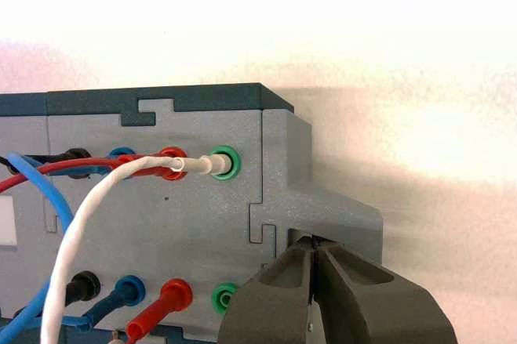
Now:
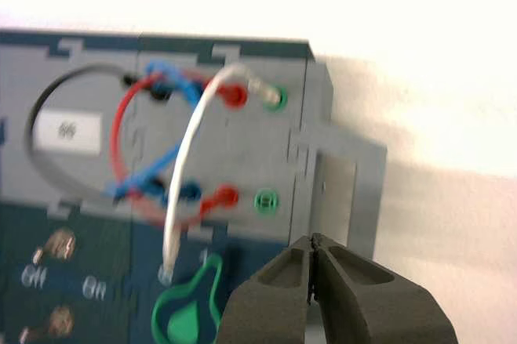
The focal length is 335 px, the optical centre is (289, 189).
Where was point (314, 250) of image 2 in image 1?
on the gripper
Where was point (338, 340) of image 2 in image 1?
on the gripper
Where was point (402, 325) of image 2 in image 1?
on the gripper
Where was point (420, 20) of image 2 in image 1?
out of view
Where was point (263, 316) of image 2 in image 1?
on the gripper
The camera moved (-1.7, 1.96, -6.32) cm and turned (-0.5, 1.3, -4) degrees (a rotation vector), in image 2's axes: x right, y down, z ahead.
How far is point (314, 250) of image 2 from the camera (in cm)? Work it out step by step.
Same point in image 1: it moves with the camera, so can't triangulate
Estimated depth ~ 12.2 cm
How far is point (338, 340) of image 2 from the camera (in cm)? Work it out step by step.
Same point in image 1: it moves with the camera, so can't triangulate
Estimated depth ~ 10.4 cm
